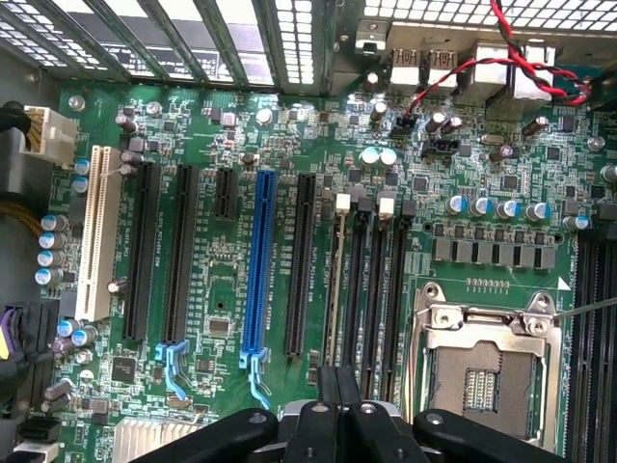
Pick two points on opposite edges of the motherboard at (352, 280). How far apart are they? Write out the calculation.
Physical size ≈ 27.2 cm
Opposite edges: (40, 271), (575, 288)
Apparent size = sqrt((575 - 40)^2 + (288 - 271)^2) = 535 px
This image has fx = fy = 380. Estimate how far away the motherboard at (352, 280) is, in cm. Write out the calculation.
Distance = focal length * physical size / apparent size = 380 * 27.2 / 535 = 19.3 cm
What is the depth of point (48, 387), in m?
0.189
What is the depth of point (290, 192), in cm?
19.7
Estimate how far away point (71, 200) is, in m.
0.196
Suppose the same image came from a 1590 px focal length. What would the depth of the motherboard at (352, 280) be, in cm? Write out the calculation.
Distance = focal length * physical size / apparent size = 1590 * 27.2 / 535 = 80.8 cm
